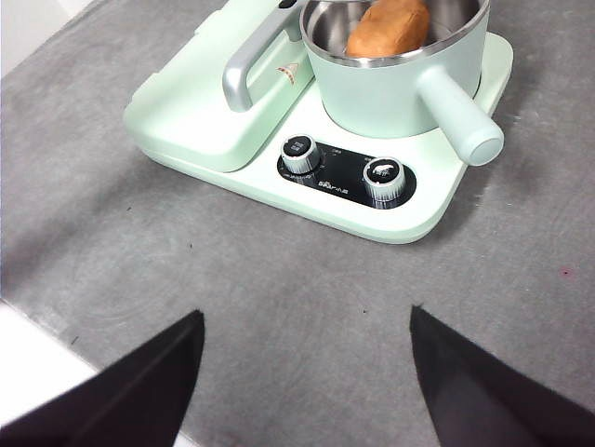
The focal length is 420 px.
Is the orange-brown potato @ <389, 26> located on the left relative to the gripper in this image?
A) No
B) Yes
A) No

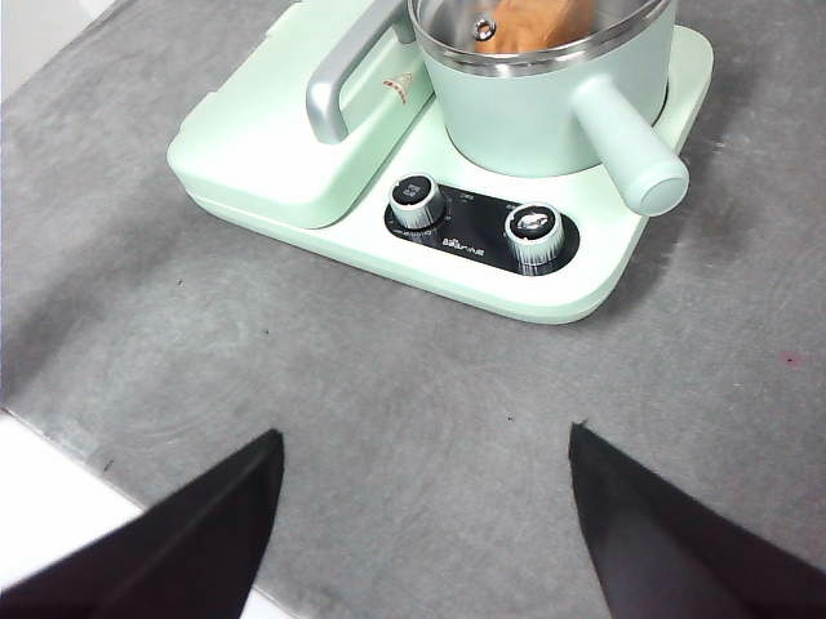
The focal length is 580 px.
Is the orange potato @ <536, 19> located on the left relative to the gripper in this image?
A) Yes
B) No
B) No

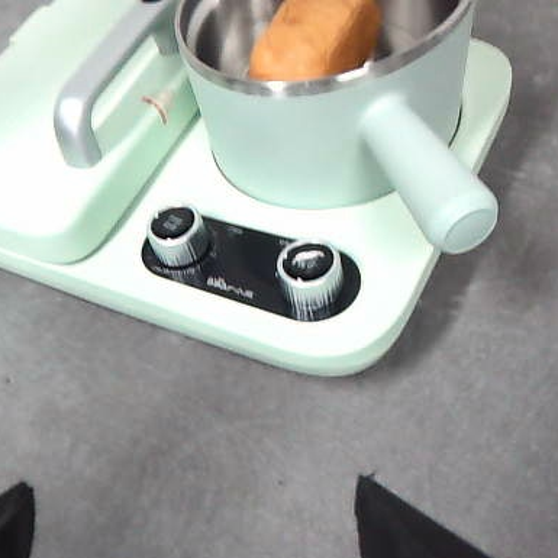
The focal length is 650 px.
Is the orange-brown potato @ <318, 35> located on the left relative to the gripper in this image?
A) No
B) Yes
A) No

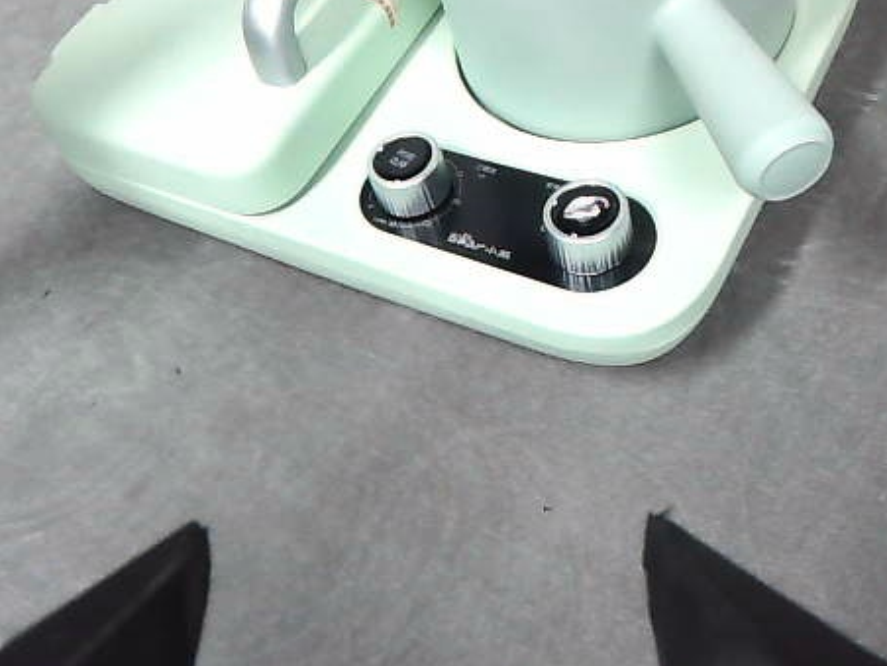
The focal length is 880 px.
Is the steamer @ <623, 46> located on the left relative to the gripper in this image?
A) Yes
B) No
B) No

